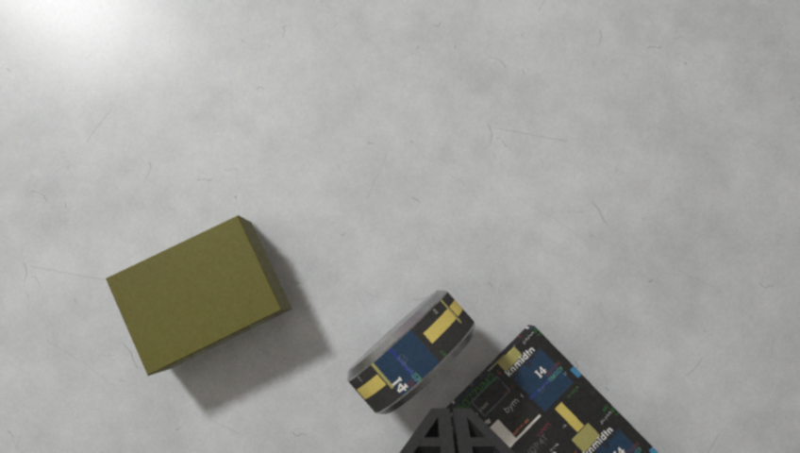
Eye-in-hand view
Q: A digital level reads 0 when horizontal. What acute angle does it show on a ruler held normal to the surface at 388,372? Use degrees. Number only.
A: 67
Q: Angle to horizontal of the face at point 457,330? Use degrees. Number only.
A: 44
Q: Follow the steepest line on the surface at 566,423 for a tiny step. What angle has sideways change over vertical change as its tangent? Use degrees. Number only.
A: 90
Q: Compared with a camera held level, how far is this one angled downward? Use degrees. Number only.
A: 83
